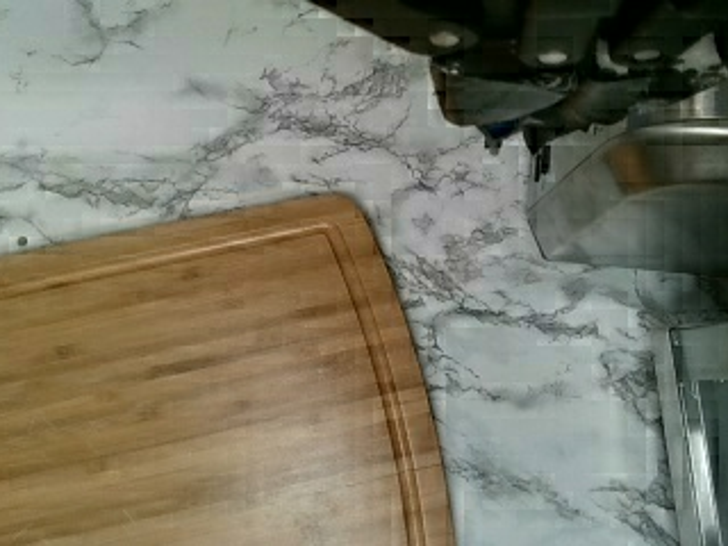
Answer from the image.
**Question:** I want to know how far the point at [569, 387] is from the camera. [cm] Reply in plain English.
**Answer:** From the look of it, the point at [569, 387] is 41.5 centimetres from the camera.

**Question:** If I'm looking through this camera, how far away is the toaster at [697, 194] (cm)? Reply in plain English.
**Answer:** The camera sees the toaster at [697, 194] at a depth of 26.8 centimetres.

**Question:** Can you measure the toaster at [697, 194] to the point at [103, 76] (cm)? Reply in plain English.
**Answer:** Taking depth into account, the toaster at [697, 194] and the point at [103, 76] are 35.5 centimetres apart.

**Question:** how about the point at [73, 89], is it farther than 23 centimetres from the camera
Return a boolean.
**Answer:** true

**Question:** For the log: distance between the point at [73, 89] and the point at [392, 385] (cm)? Reply in plain English.
**Answer:** As the crow flies, the point at [73, 89] to the point at [392, 385] is 26.9 centimetres.

**Question:** Where along the depth axis is the point at [437, 401], counting from the camera (cm)? Reply in plain English.
**Answer:** The camera is separated from the point at [437, 401] by 41.5 centimetres.

**Question:** Estimate how far from the lens the point at [103, 76] is. [cm] Reply in plain English.
**Answer:** The point at [103, 76] has a depth from the camera of 44.7 centimetres.

**Question:** Where along the depth axis is the point at [437, 142], counting from the camera (cm)? Reply in plain English.
**Answer:** The camera's distance to the point at [437, 142] comes out to 43.9 centimetres.

